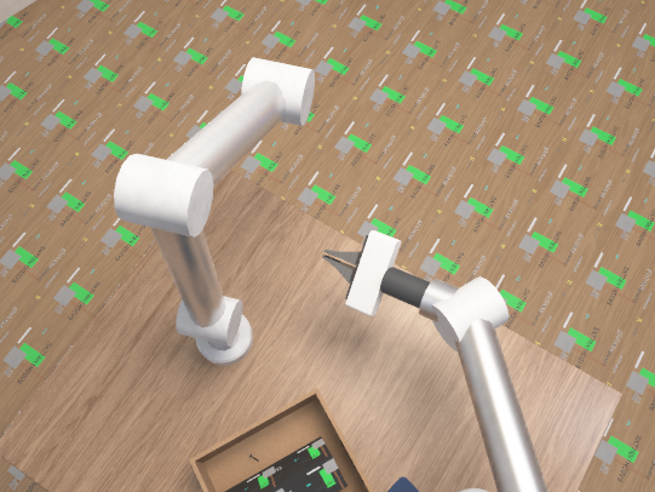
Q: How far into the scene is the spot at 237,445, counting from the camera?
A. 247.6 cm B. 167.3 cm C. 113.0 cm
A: C
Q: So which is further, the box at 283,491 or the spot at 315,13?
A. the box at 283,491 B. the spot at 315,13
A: B
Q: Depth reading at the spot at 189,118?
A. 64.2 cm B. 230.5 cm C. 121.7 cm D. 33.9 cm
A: B
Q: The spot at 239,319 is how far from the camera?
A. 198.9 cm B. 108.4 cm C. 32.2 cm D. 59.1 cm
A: B
